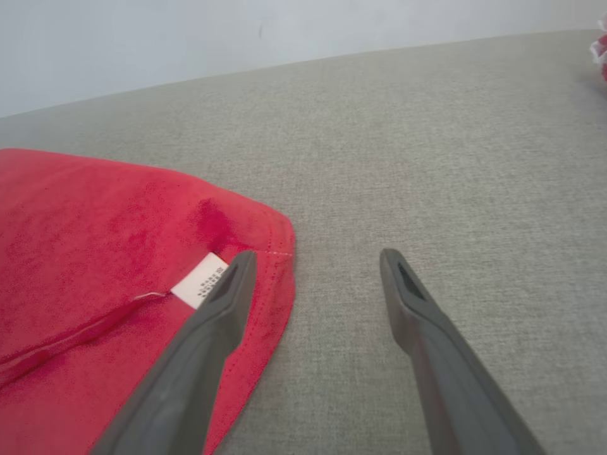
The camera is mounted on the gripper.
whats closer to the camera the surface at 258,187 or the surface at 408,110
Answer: The surface at 258,187
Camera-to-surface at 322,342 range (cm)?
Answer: 12.9 cm
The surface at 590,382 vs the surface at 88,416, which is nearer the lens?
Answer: The surface at 590,382
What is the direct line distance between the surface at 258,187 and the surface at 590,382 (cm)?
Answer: 18.6 cm
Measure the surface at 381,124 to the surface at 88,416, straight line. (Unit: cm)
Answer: 22.9 cm
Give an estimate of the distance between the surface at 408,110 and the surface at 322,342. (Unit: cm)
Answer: 18.3 cm
